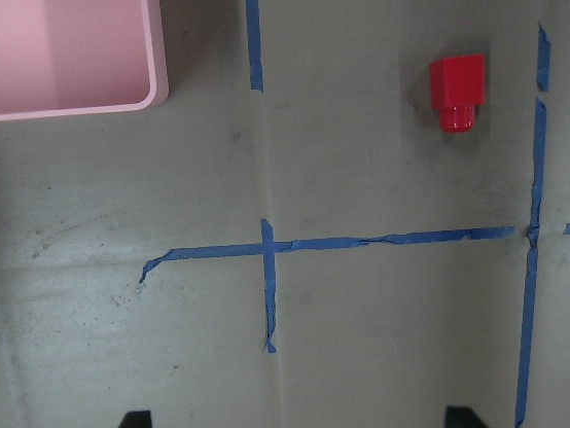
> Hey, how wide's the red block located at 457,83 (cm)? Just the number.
4.1
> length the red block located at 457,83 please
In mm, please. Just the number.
58
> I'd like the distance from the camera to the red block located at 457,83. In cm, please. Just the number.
36.7
